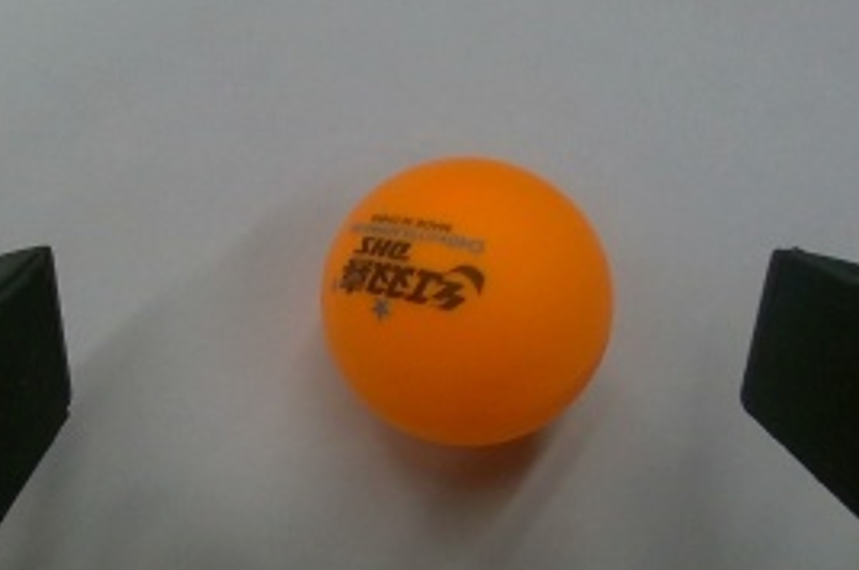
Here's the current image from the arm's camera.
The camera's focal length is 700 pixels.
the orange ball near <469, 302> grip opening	37 millimeters
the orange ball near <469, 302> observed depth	81 millimeters
